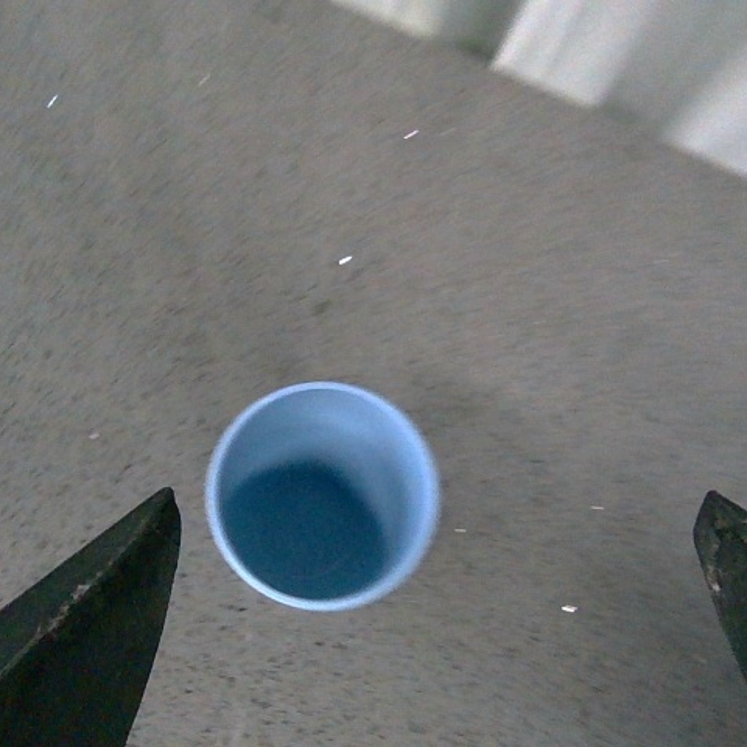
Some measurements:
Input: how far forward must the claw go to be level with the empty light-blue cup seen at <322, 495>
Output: approximately 16.7 centimeters
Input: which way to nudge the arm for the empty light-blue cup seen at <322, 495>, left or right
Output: left
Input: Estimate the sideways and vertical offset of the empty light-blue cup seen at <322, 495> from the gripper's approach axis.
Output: left 3.6 centimeters, then down 13.8 centimeters
